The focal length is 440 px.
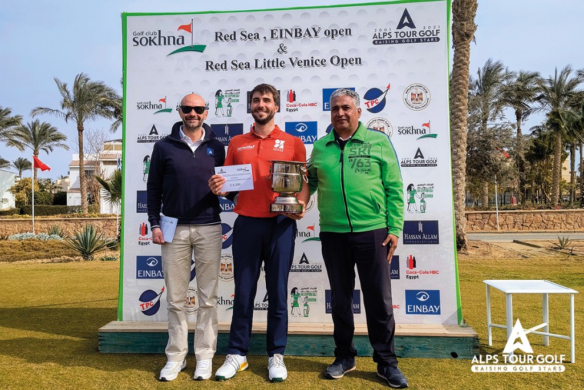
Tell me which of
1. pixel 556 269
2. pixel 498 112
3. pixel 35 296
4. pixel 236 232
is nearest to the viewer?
pixel 236 232

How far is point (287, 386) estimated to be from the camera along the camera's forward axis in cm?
325

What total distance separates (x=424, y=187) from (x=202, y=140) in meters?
2.16

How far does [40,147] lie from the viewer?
3747 centimetres

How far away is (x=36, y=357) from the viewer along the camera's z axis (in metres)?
3.88

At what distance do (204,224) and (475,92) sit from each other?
27555mm

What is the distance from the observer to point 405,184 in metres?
4.27

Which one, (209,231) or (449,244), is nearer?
(209,231)

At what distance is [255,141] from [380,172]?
1025 millimetres

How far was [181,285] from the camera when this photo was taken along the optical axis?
354 cm

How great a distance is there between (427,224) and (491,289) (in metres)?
3.97

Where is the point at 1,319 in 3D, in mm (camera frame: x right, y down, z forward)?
(-3504, 1499, 5305)

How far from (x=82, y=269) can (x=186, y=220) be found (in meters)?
7.65

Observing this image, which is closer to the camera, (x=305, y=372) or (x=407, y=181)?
(x=305, y=372)

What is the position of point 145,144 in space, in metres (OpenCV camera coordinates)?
(-1.51, -0.52, 4.53)

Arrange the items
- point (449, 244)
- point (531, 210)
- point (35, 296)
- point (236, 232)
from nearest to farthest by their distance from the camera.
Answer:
point (236, 232) → point (449, 244) → point (35, 296) → point (531, 210)

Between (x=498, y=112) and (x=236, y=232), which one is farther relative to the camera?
(x=498, y=112)

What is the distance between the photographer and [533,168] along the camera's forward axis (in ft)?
127

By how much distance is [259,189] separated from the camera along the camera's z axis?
3449 millimetres

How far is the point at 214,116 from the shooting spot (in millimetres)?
4520

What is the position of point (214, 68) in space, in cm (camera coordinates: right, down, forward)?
(-80, -130, 450)

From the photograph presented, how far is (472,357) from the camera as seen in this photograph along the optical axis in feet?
12.5

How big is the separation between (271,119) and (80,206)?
31.8 metres
